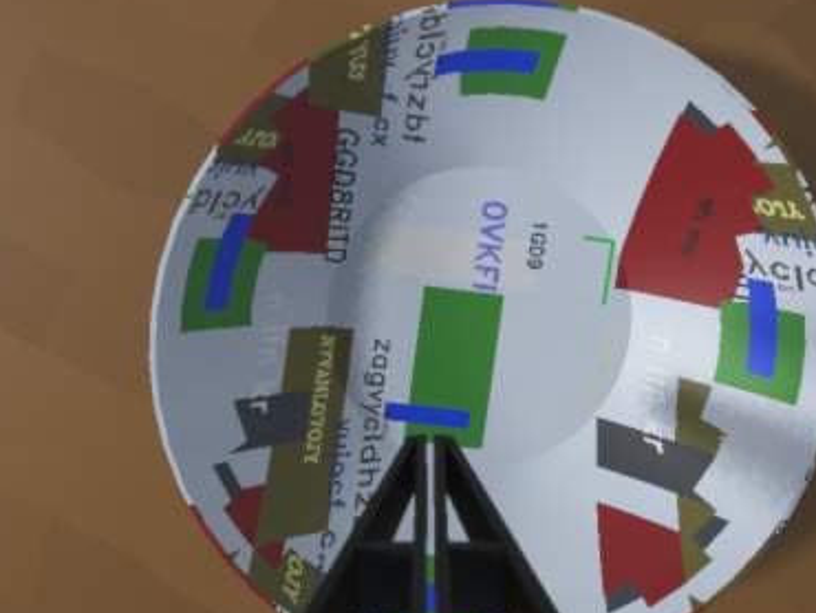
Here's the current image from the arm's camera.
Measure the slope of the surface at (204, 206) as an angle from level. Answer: 59 degrees
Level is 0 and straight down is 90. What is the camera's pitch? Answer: 79 degrees
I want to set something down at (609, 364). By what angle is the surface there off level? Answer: 1 degree
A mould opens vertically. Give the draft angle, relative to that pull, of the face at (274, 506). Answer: 41 degrees
